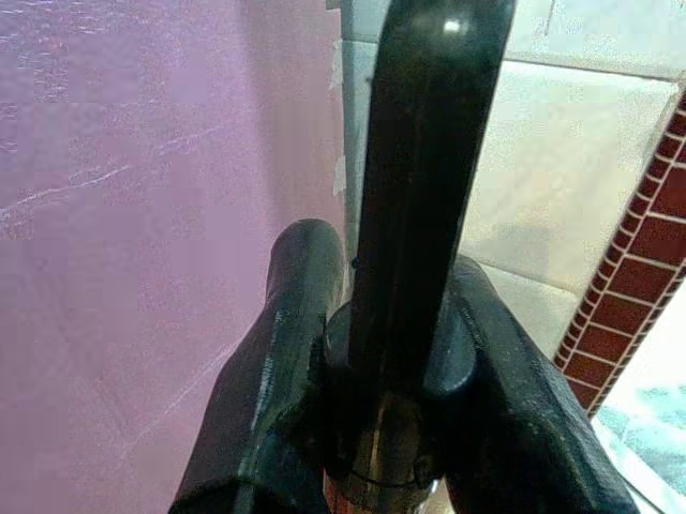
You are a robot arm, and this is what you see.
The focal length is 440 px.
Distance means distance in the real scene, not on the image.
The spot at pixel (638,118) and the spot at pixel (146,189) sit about 15.3 in from each other.
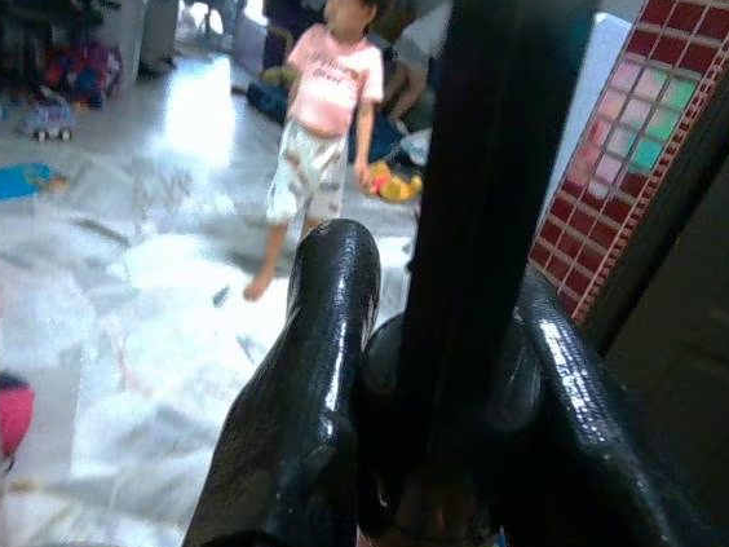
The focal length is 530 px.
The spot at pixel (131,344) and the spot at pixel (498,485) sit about 55.7 in from each other.
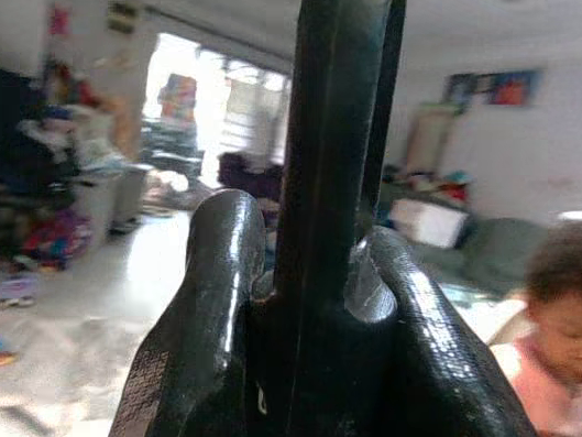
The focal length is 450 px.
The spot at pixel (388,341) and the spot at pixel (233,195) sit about 2.1 in from each other.
